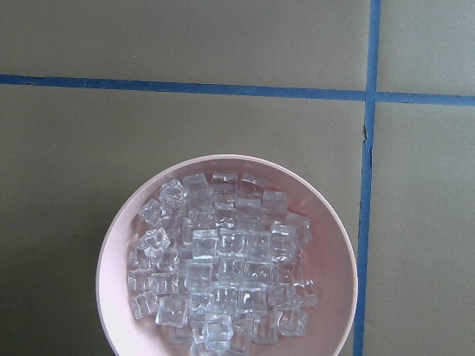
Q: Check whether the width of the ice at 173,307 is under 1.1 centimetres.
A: No.
